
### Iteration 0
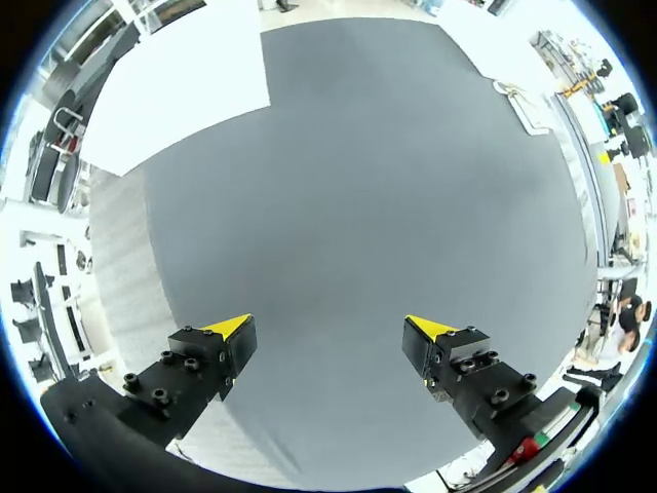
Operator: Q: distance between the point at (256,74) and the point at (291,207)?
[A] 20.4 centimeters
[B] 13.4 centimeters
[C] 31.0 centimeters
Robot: C

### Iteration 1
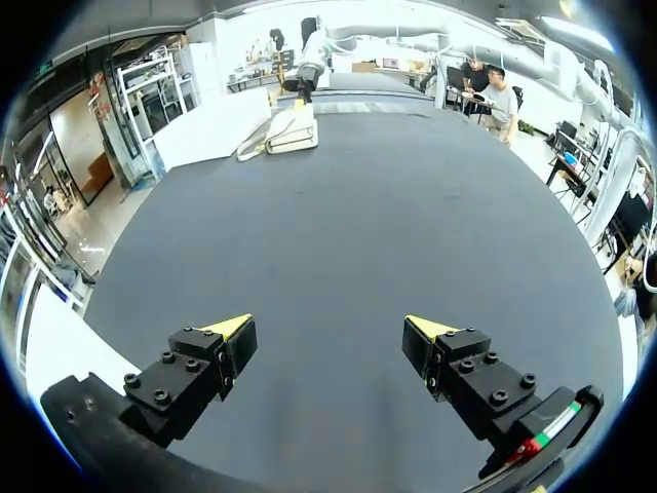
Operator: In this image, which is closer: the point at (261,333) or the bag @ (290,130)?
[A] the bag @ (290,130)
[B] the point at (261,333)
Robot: B
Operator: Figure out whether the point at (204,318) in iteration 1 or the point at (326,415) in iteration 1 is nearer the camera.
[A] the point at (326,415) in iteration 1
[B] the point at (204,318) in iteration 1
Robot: A

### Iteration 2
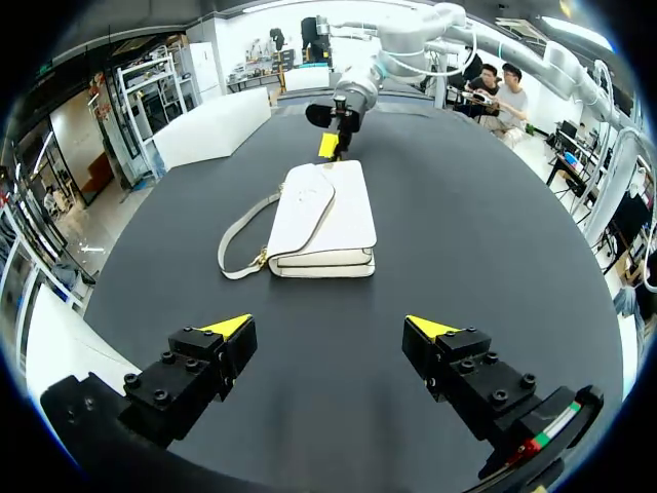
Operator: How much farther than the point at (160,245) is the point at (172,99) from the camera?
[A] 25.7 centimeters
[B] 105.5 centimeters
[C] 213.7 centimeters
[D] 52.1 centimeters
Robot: C
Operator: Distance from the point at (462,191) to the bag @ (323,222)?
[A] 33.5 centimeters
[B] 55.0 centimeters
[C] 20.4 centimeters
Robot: A
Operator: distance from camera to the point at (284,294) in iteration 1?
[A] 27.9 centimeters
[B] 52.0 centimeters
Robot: A
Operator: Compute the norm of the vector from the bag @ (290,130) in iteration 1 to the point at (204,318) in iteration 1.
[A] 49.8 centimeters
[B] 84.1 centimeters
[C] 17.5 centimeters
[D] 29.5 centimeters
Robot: A
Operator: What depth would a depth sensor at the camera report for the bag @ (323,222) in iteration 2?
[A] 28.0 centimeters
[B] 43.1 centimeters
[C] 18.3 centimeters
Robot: A
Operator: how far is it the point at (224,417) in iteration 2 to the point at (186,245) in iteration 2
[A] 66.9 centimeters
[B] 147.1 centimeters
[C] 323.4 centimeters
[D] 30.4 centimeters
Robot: D
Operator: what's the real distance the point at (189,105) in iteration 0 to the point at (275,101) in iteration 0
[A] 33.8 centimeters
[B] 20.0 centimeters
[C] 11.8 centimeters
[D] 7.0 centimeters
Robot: B
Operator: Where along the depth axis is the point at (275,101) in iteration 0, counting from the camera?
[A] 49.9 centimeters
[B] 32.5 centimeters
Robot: B
